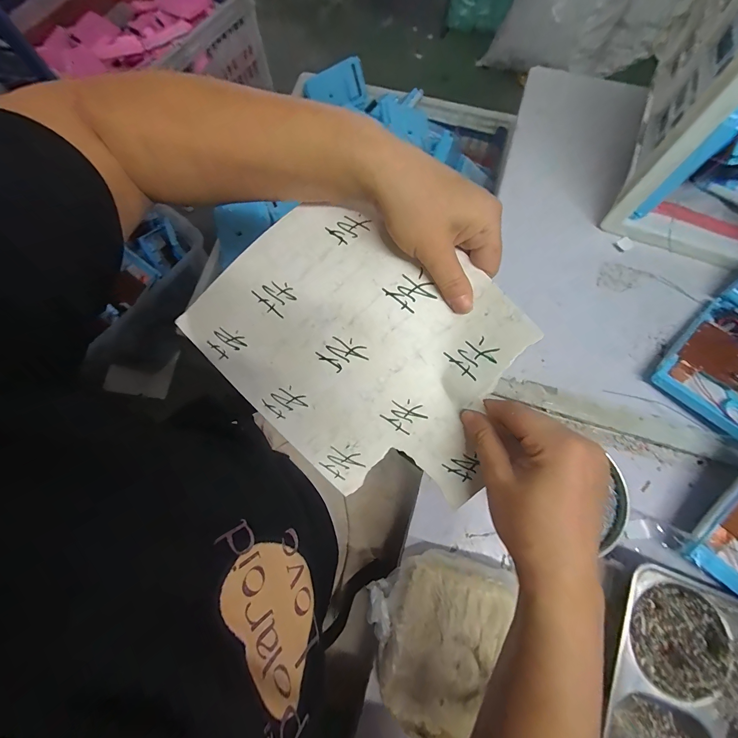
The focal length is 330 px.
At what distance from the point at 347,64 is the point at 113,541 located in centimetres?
114.7

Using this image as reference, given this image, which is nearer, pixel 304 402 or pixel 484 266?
pixel 484 266

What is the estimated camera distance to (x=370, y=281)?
0.870 ft

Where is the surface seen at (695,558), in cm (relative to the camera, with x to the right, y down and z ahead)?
(34.7, 20.1, 35.3)

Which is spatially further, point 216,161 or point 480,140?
point 480,140

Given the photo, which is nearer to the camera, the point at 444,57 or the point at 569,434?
the point at 569,434

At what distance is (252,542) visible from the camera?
231 millimetres

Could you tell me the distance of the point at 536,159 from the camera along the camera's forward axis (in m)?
0.523

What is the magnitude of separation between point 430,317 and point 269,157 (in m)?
0.159

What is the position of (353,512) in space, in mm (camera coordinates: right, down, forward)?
(-22, 199, 462)

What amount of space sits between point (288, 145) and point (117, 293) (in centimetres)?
91.1

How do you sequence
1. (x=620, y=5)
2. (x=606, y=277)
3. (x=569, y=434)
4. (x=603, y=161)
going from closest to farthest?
(x=569, y=434) → (x=606, y=277) → (x=603, y=161) → (x=620, y=5)

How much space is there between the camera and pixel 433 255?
0.235 metres

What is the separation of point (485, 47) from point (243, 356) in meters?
1.979

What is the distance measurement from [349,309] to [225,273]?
0.112 meters

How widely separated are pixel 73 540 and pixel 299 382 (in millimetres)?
307

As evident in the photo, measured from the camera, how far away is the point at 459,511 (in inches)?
15.98

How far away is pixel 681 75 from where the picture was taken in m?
0.456

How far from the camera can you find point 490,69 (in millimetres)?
1524

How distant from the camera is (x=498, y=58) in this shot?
1.484 meters

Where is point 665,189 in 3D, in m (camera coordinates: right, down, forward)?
(0.374, -0.226, 0.420)

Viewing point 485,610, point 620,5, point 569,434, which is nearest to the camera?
point 569,434

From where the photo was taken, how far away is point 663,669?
13.07 inches
